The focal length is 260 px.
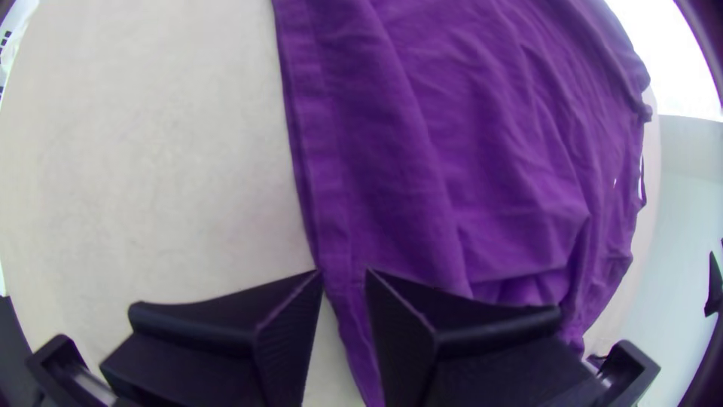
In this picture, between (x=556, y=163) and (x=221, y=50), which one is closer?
(x=221, y=50)

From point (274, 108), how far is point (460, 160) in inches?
4.08

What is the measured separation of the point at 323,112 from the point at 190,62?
0.267ft

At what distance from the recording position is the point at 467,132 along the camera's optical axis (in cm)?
13.2

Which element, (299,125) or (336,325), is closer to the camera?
(299,125)

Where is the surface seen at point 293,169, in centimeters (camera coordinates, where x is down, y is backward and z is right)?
(-1.9, -12.6, -2.5)

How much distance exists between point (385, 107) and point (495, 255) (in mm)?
106

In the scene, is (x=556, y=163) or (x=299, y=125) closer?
(x=299, y=125)

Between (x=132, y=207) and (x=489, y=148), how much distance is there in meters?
0.21

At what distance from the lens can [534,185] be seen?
12.9 cm

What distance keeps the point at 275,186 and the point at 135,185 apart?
0.09 metres

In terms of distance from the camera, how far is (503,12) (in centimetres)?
12.3

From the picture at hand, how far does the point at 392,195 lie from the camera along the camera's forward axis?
0.12 metres

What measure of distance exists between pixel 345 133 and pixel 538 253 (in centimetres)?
14.0

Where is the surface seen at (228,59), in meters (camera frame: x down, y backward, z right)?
(-0.078, -0.110, -0.060)

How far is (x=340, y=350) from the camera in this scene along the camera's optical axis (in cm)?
14.9

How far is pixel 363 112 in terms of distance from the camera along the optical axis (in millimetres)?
113

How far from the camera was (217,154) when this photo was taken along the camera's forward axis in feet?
0.39

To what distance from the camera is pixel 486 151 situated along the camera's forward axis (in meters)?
0.13

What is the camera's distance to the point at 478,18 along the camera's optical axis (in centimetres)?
12.2

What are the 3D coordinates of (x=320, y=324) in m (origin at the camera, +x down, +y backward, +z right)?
(0.069, -0.143, -0.014)
